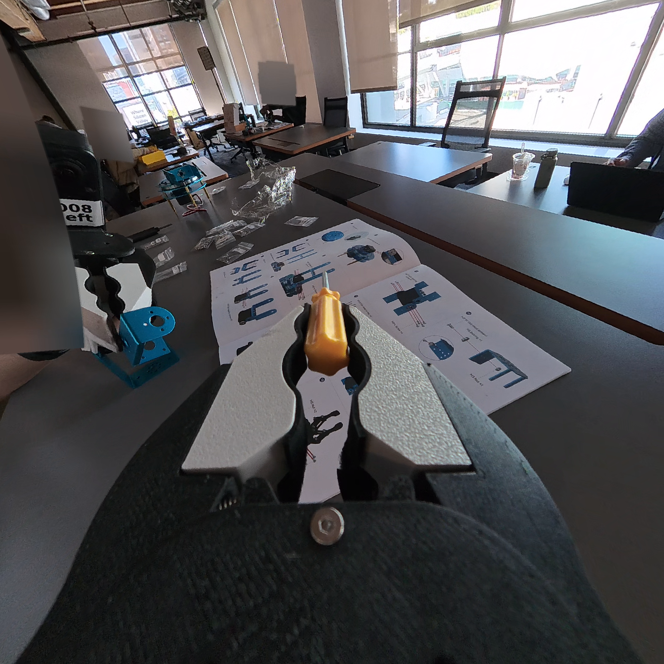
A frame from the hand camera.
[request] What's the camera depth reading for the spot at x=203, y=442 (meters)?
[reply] 0.07 meters
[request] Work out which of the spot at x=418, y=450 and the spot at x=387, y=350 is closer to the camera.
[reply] the spot at x=418, y=450
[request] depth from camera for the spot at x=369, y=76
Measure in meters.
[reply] 4.11 meters
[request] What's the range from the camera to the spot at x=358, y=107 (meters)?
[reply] 4.76 meters
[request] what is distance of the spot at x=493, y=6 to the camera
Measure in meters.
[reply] 2.68 meters
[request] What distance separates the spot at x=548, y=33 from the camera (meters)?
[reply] 2.46 meters
